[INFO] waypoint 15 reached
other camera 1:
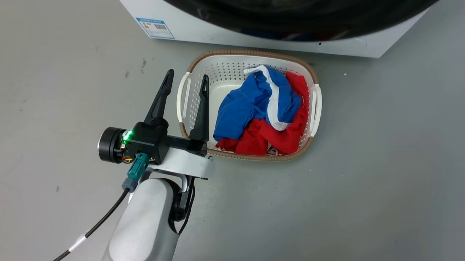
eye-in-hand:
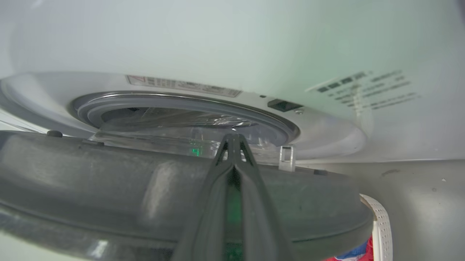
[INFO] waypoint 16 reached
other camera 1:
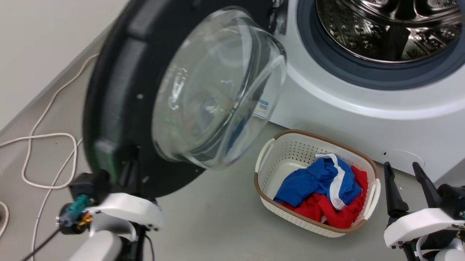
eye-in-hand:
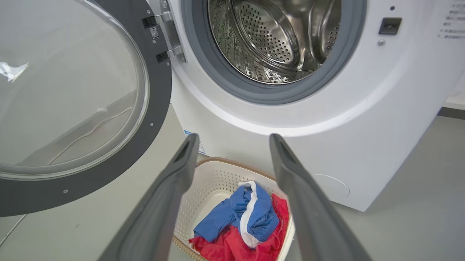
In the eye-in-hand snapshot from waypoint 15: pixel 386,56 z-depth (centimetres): 7
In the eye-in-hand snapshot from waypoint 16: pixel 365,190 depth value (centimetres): 42
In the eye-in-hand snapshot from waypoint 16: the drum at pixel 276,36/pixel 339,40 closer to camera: pixel 339,40
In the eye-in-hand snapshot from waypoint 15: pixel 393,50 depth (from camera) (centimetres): 6
